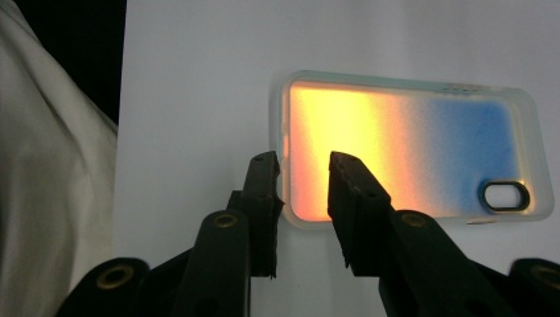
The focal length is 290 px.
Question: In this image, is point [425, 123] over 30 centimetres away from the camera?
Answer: no

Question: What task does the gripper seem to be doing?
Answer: It seems to be reaching for the phone case, perhaps to pick it up.

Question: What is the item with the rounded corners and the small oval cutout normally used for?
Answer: It protects a phone from scratches and drops.

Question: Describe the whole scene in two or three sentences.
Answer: A black two-fingered gripper reaches over a plain pale surface toward a phone case with a clear rim and a back that shifts from yellow and orange to blue. Pale, wrinkled fabric hangs along the left edge, next to a dark area in the upper left corner.

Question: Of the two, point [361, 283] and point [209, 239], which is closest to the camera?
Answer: point [209, 239]

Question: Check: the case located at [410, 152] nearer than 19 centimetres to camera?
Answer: yes

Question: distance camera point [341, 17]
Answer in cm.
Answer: 15.6 centimetres

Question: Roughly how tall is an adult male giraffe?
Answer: About 5 to 5.5 metres

